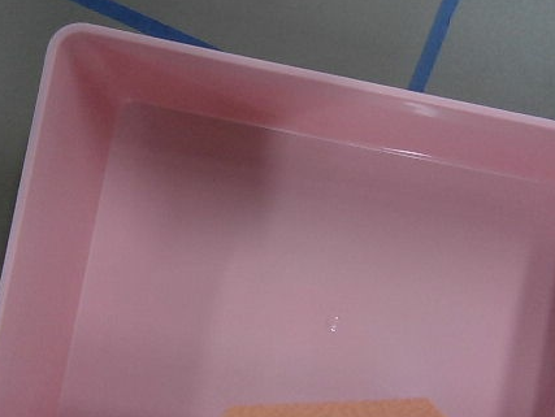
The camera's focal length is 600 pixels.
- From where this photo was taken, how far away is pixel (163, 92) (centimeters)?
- It's about 34.0 cm away.
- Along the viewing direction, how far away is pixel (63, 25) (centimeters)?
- It's roughly 37.0 cm from the lens.
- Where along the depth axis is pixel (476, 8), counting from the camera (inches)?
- 15.1 in from the camera.
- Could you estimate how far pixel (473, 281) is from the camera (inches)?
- 14.7 in, roughly.
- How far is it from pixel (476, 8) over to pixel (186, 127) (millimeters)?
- About 199 mm.
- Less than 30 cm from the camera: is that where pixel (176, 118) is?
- no
